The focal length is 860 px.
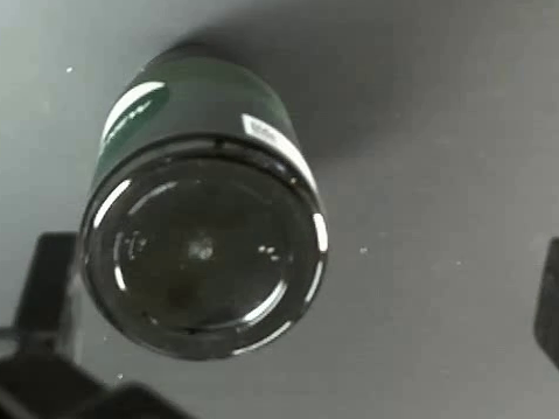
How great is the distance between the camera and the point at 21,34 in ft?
0.992

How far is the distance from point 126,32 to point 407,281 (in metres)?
0.152

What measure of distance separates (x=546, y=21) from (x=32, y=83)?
0.616 ft

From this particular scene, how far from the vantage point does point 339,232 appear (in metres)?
0.349

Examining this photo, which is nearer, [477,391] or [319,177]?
[319,177]

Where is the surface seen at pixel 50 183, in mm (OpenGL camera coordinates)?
(-90, 10, -328)

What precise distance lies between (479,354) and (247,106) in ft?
0.630

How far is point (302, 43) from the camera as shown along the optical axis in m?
0.314

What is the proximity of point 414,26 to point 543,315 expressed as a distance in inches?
6.66

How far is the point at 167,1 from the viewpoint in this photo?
0.994 feet

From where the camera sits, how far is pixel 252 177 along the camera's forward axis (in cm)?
20.0

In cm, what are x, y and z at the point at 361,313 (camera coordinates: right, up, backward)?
(3.3, -4.3, -36.5)

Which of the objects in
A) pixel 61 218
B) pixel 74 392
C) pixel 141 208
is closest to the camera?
pixel 74 392

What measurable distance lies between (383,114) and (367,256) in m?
0.060

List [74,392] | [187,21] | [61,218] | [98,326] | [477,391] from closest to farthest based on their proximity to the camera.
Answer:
1. [74,392]
2. [187,21]
3. [61,218]
4. [98,326]
5. [477,391]

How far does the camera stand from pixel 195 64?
0.277 meters

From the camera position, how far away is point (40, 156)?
323 mm

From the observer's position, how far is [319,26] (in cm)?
31.2

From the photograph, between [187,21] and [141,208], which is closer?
[141,208]

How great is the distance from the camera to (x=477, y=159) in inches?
13.38

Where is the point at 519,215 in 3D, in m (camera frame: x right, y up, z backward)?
(0.092, -0.002, -0.352)

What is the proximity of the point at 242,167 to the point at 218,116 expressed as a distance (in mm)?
23
